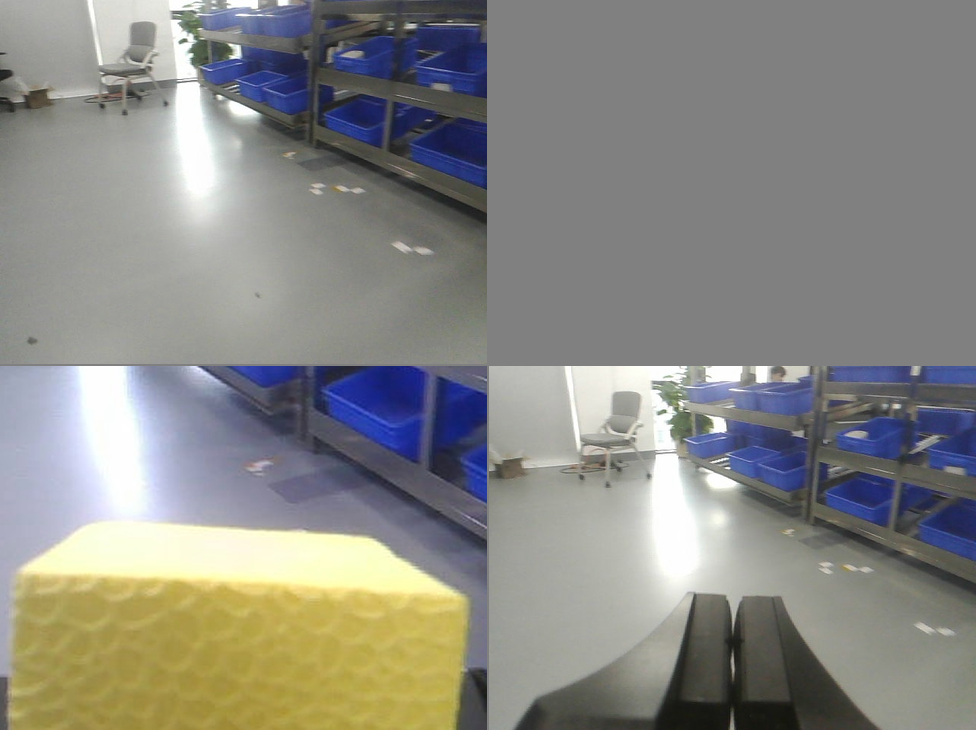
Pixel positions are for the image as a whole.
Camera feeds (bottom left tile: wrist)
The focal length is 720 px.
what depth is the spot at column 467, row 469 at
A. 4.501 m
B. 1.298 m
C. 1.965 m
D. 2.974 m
C.
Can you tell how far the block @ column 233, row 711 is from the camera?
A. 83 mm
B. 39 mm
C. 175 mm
A.
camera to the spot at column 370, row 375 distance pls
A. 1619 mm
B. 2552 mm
B.
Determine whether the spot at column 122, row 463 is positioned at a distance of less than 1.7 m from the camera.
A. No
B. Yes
A.
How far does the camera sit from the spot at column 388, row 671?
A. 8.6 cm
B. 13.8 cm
A.
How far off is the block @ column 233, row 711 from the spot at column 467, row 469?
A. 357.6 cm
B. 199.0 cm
B.
